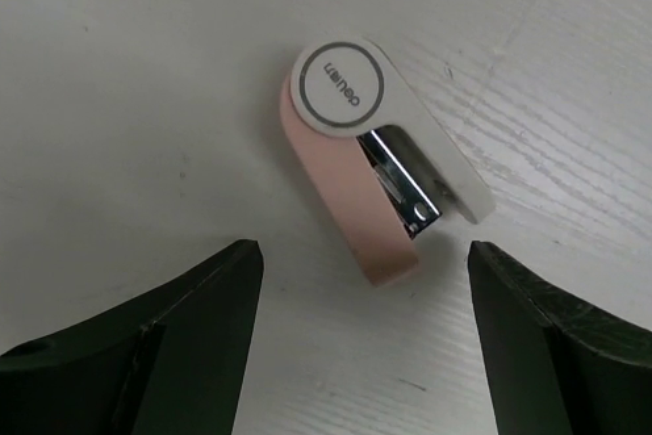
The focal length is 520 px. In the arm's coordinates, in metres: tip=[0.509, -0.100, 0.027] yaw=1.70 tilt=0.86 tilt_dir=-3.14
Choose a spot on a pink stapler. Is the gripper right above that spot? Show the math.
Pink stapler: pixel (381, 162)
Where the gripper would land: (363, 251)
Gap right in the image ≈ 0.005 m
Gap up in the image ≈ 0.026 m
Image right, in the arm's axes = (cos(yaw), sin(yaw)) = (cos(1.70), sin(1.70)) = (-0.129, 0.992)
Image up, in the arm's axes = (-sin(yaw), cos(yaw)) = (-0.992, -0.129)
Move = gap right · image right + gap up · image up = 0.005 · (-0.129, 0.992) + 0.026 · (-0.992, -0.129) = (-0.026, 0.002) m
Target = tip + move = (0.509, -0.100) + (-0.026, 0.002) = (0.483, -0.098) m
Length of the move = √((-0.026)² + 0.002²) = 0.026 m
Lined up (within 0.02 m)? 0.026 ≥ 0.02, so no
